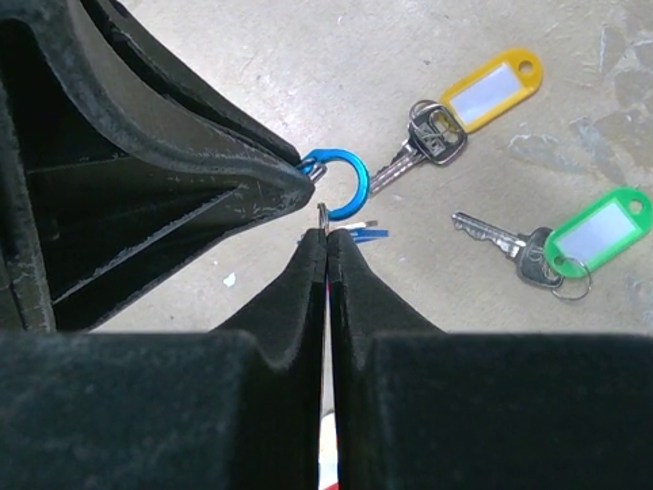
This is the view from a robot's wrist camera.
Operator: If this photo were cut into a left photo and a right photo, which one, left or right, would the yellow key at 504,81 mostly be missing from?
Robot: Left.
Operator: If you rotated this photo by 180 degrees, would the yellow key at 504,81 be the lower of the two, compared with the green key at 618,219?
Robot: Yes.
Operator: If you traced a finger across the picture starting from its right side, would it hit the yellow key at 504,81 after the green key at 618,219?
Robot: Yes.
